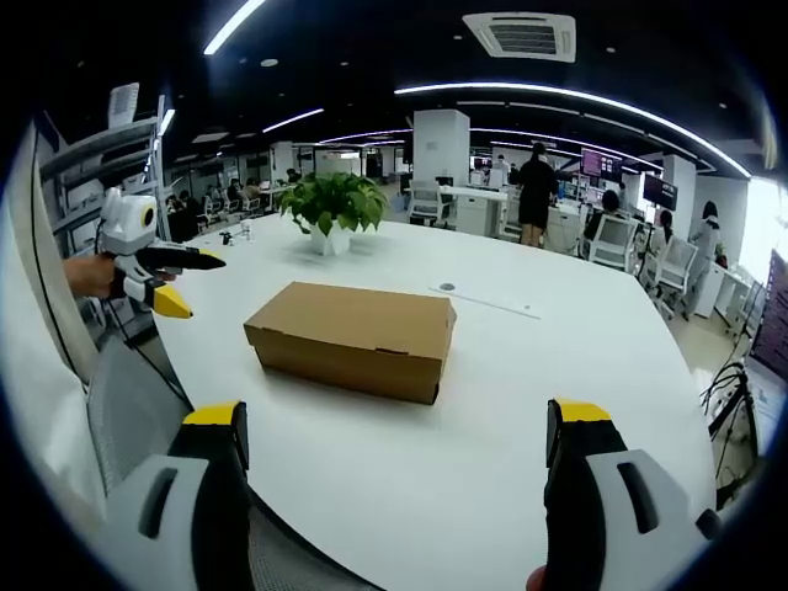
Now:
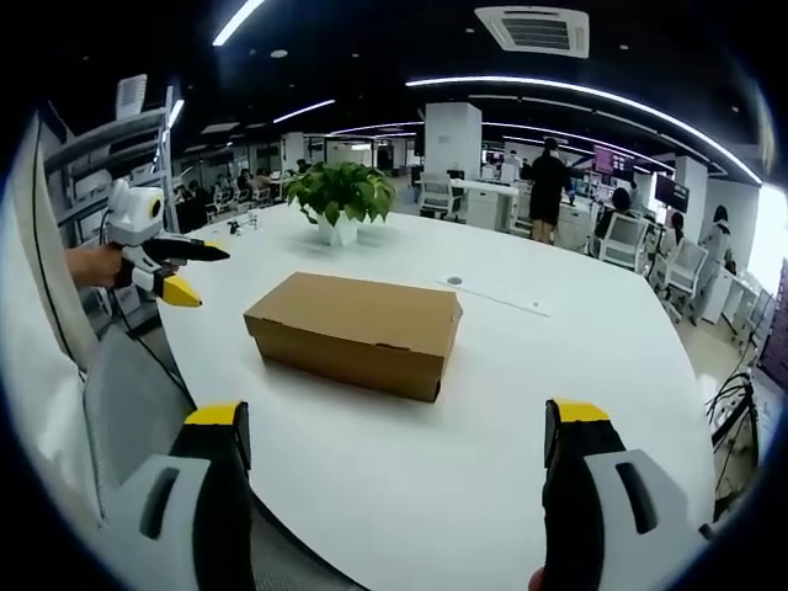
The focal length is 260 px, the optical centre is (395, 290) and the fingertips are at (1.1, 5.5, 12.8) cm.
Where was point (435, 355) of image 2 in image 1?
[434, 358]
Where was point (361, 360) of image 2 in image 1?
[360, 365]
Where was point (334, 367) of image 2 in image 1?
[334, 373]
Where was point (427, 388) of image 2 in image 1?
[426, 391]
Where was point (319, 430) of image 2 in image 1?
[321, 435]
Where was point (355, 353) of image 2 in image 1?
[354, 359]
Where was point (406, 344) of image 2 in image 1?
[405, 348]
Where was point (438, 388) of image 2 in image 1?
[437, 390]
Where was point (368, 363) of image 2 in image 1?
[368, 369]
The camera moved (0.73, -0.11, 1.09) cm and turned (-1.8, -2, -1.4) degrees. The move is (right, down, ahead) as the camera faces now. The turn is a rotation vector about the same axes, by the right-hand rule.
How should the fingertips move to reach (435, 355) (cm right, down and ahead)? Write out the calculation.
In image 1: (434, 358)
Lens distortion: small
Corrected for the turn = (434, 358) rotated by (1.8, 2, 1.4) degrees = (441, 351)
Disparity in x = 441 - 435 = 6 px, too small to triangulate
Depth by eye ≈ 28.0 cm
Right of the camera ≈ 4.5 cm
Down from the camera ≈ 7.2 cm
From the fingertips = (right, down, depth) - fingertips = (4.5, 7.2, 28.0) - (1.1, 5.5, 12.8) = (3.4, 1.7, 15.2) cm
Between the fingers? no
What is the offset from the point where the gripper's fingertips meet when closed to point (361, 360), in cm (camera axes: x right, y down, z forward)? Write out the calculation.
In image 1: (360, 365)
Lens distortion: small
Corrected for the turn = (360, 365) rotated by (1.8, 2, 1.4) degrees = (368, 355)
Disparity in x = 368 - 361 = 7 px, too small to triangulate
Depth by eye ≈ 31.7 cm
Right of the camera ≈ -4.2 cm
Down from the camera ≈ 8.7 cm
From the fingertips = (right, down, depth) - fingertips = (-4.2, 8.7, 31.7) - (1.1, 5.5, 12.8) = (-5.3, 3.2, 18.9) cm
Between the fingers? no
